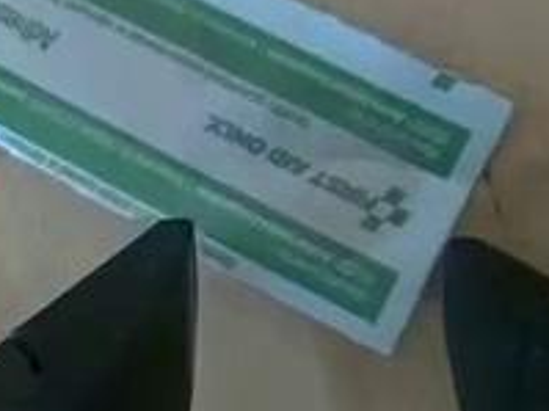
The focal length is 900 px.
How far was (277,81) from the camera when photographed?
0.324 ft

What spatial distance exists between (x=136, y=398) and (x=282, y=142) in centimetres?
3.2

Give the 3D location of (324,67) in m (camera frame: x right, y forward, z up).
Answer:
(0.005, 0.098, 0.015)

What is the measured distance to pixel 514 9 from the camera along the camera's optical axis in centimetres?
9.4

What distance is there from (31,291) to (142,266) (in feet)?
0.06

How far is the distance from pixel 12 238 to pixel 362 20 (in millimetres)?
49

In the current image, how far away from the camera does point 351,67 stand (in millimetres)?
97

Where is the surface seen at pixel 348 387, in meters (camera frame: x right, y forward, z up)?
(0.008, 0.101, -0.020)

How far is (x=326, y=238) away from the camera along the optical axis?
100 millimetres

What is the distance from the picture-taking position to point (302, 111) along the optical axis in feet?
0.32

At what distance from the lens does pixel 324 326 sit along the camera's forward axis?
0.331ft

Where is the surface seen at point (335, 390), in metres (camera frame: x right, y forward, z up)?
(0.007, 0.102, -0.020)

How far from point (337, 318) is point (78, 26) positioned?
0.146 feet

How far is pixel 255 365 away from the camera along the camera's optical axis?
4.05 inches

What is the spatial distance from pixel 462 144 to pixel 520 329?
0.81 inches

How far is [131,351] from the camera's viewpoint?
80 millimetres

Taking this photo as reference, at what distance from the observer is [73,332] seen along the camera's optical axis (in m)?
0.08
